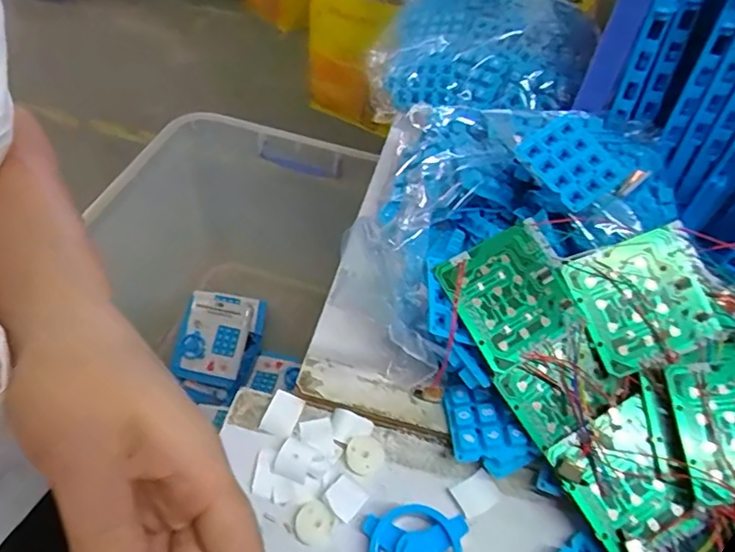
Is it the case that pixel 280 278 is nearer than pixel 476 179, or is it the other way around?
pixel 476 179

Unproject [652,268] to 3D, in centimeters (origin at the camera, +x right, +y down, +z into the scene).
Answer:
(16.9, -0.5, 32.1)

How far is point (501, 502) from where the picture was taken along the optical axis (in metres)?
0.320

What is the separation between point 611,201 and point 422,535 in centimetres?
24.0

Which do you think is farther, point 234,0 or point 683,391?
point 234,0

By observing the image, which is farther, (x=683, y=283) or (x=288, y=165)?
(x=288, y=165)

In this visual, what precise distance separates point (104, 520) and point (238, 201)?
1161 mm

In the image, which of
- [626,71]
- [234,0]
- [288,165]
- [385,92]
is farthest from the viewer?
[234,0]

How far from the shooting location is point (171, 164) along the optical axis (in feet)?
4.045

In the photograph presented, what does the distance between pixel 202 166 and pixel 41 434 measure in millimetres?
1152

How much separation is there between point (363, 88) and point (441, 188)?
1.307 m

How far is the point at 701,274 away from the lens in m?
0.319

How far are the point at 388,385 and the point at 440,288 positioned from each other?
3.05 inches

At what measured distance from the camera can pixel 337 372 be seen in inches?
13.89

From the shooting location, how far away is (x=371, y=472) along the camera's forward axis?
0.323 metres

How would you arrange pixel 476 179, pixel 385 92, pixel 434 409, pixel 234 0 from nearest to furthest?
pixel 434 409 < pixel 476 179 < pixel 385 92 < pixel 234 0

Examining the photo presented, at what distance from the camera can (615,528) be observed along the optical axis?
0.289m

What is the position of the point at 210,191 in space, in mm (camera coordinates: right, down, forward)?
(-369, -200, 1265)

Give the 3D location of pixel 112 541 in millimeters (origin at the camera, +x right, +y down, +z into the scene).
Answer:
(-81, 85, 170)

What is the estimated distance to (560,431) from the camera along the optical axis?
1.023ft

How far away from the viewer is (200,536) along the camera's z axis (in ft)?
0.676

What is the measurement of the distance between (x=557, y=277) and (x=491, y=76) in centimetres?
26.7

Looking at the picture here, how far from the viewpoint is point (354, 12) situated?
4.481ft
